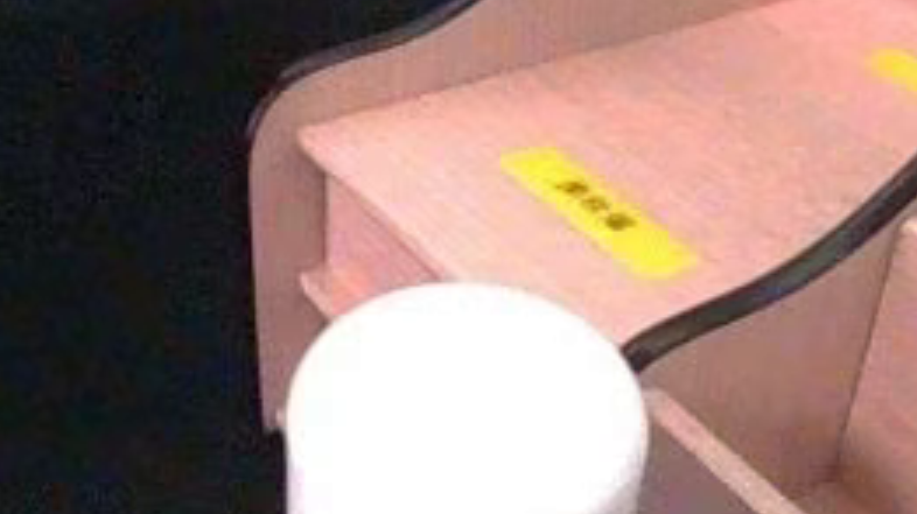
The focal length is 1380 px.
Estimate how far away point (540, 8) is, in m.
0.317
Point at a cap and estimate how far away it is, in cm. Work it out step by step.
Pixel: (463, 421)
Edges: (288, 487), (635, 487)
Span in the image = 635 - 288 = 347 px
Real span ≈ 3.2 cm
Depth = focal length * real span / span in the image = 1380 * 3.2 / 347 = 12.7 cm
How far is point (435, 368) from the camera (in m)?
0.134
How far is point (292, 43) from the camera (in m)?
0.519
